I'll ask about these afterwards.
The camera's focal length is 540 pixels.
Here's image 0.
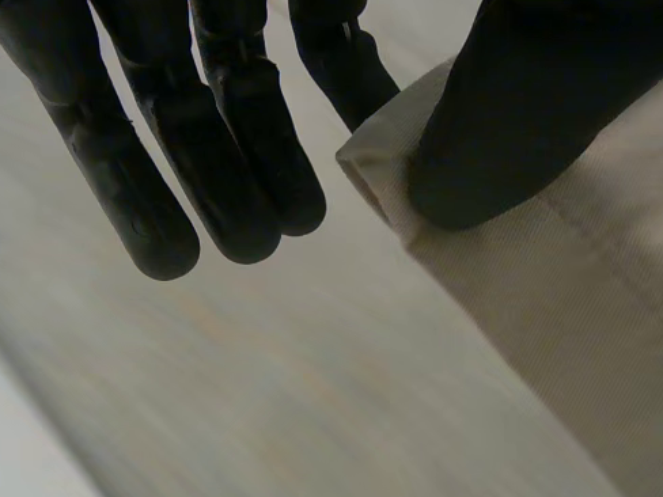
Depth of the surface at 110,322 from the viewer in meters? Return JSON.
{"estimate_m": 0.634}

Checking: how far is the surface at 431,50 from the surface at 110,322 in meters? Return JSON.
{"estimate_m": 0.505}

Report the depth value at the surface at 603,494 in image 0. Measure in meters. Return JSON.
{"estimate_m": 0.530}

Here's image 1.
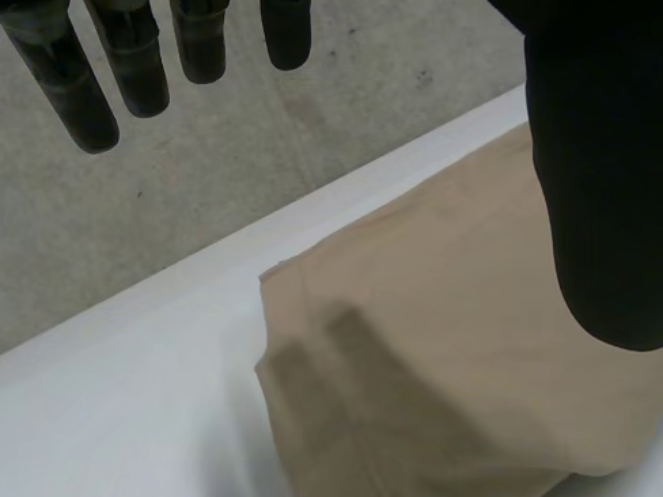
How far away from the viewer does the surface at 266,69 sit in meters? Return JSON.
{"estimate_m": 0.693}

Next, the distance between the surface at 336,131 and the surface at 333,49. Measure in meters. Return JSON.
{"estimate_m": 0.105}

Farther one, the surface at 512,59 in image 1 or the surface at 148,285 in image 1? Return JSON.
{"estimate": "surface at 512,59 in image 1"}

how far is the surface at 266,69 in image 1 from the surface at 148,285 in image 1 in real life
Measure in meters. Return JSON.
{"estimate_m": 0.315}

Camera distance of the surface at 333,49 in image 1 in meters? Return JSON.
{"estimate_m": 0.718}

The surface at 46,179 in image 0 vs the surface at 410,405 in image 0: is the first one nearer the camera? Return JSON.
{"estimate": false}

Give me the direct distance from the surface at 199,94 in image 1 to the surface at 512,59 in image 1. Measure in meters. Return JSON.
{"estimate_m": 0.462}

